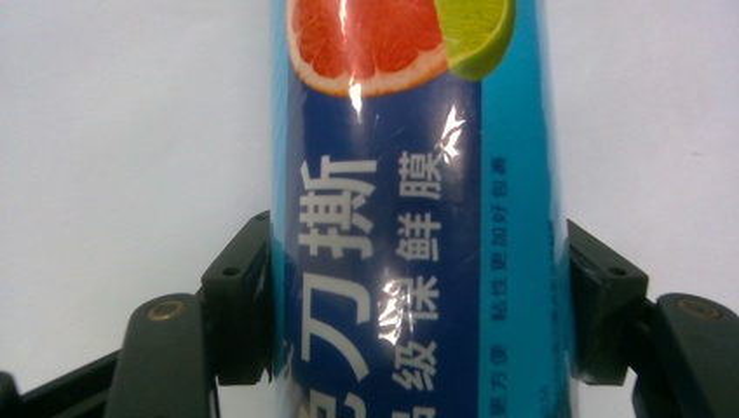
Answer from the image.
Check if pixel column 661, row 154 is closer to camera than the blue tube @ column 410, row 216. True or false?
False
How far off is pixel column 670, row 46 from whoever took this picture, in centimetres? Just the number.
15.1
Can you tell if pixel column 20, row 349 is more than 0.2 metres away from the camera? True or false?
False
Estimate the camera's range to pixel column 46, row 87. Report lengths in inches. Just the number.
4.4
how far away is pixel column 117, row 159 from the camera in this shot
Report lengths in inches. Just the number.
4.6
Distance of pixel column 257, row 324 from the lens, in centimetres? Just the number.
7.4
